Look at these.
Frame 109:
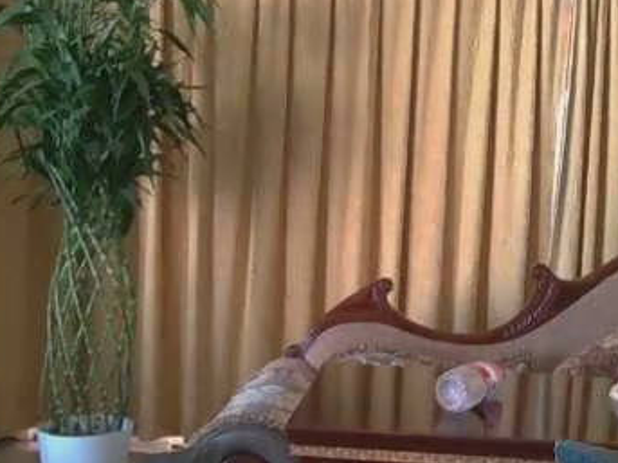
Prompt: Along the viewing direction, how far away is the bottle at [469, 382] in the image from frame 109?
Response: 1.04 metres.

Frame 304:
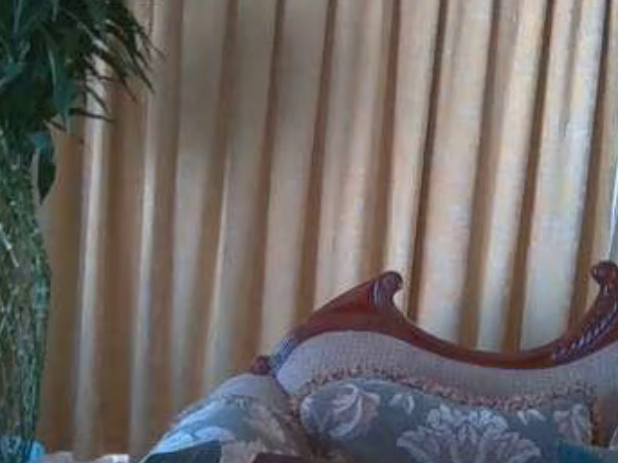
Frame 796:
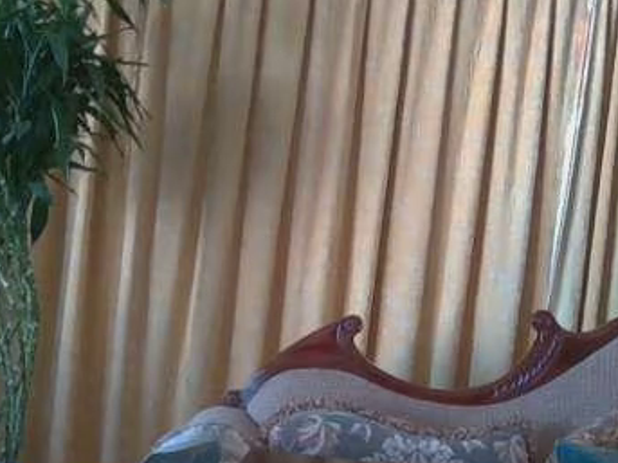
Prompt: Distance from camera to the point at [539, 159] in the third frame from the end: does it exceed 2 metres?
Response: Yep.

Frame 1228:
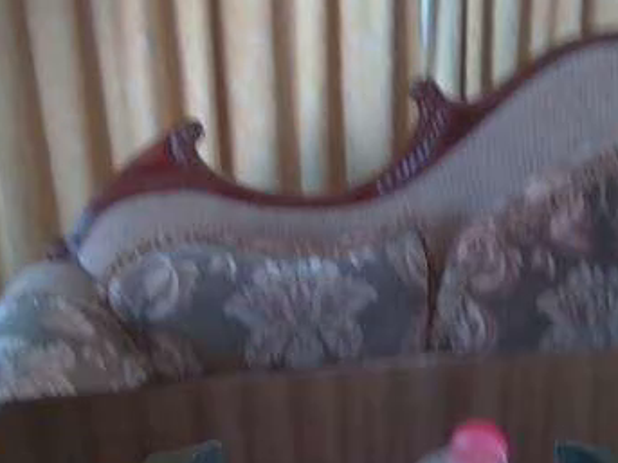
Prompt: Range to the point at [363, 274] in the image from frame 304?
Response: 2.40 metres.

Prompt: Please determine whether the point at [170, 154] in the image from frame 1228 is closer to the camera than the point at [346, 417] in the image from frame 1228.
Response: Nope.

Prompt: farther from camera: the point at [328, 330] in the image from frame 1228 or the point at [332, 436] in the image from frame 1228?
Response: The point at [328, 330] in the image from frame 1228.

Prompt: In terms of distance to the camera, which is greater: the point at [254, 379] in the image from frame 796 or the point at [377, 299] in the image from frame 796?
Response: The point at [377, 299] in the image from frame 796.

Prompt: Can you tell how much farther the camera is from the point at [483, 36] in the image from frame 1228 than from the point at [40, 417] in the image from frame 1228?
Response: 1.73 metres.

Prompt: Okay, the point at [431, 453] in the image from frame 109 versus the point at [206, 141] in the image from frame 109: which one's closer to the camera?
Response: The point at [431, 453] in the image from frame 109.

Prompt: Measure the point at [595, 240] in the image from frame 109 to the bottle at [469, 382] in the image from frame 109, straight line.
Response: 2.20 metres.

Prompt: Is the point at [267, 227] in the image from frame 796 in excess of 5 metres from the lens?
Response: Nope.

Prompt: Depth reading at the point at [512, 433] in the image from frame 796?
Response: 1.81 metres.

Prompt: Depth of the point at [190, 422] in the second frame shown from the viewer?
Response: 1.47 metres.

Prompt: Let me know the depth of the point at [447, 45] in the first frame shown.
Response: 3.05 metres.

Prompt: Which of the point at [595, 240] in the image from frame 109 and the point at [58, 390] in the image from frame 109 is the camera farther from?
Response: The point at [595, 240] in the image from frame 109.

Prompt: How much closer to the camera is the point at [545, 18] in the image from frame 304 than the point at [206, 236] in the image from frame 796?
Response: 0.37 metres.

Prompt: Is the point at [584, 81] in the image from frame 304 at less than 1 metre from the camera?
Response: Nope.

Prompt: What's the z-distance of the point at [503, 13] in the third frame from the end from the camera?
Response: 2.31 metres.

